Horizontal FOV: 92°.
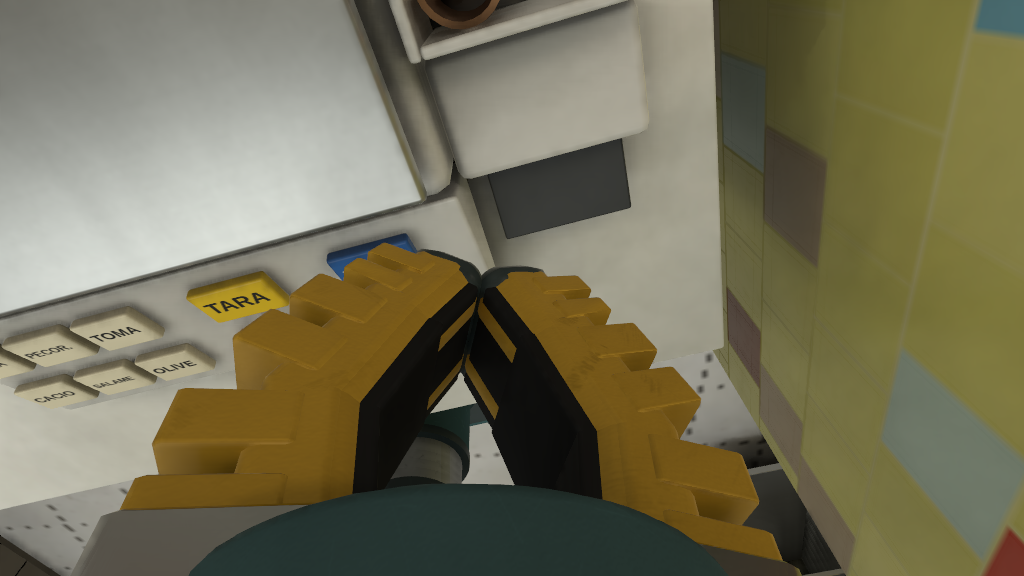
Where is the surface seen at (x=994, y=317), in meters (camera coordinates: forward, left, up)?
(0.275, -0.266, -0.016)

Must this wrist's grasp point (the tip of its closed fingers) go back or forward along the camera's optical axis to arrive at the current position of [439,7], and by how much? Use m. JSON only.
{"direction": "forward", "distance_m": 0.126}

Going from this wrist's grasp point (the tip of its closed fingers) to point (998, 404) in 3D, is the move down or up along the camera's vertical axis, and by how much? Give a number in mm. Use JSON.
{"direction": "down", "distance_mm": 56}

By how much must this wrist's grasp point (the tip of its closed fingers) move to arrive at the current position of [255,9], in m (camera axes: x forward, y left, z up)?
(0.079, 0.091, 0.121)

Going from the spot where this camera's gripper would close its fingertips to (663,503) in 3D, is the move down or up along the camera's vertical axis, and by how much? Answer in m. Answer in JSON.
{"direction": "down", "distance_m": 0.018}

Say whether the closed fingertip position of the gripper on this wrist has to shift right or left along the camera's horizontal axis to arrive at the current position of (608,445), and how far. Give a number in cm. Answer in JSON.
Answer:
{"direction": "right", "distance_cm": 2.5}

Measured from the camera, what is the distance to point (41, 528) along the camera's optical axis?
1954 mm

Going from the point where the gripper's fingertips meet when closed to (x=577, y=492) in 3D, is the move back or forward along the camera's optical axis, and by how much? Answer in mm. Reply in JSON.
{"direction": "back", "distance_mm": 45}

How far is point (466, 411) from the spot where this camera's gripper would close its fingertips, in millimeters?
784

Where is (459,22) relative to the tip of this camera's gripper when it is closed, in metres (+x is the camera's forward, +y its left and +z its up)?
(0.105, 0.014, 0.130)

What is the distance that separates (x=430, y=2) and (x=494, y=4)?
0.032m

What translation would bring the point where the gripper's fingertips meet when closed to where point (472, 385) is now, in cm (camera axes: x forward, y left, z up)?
(0.3, 0.0, -1.2)

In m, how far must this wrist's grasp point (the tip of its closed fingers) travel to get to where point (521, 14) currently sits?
0.166

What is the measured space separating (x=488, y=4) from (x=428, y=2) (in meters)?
0.027

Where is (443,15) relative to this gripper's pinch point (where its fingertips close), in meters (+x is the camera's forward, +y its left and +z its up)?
(0.111, 0.022, 0.136)

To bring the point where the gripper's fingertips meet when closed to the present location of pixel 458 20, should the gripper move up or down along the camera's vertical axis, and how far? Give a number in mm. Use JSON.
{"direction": "up", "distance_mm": 133}

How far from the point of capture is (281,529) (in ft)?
0.143

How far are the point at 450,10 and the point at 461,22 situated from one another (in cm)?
4.6

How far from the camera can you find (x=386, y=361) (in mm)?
82

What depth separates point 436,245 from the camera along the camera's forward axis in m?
0.300
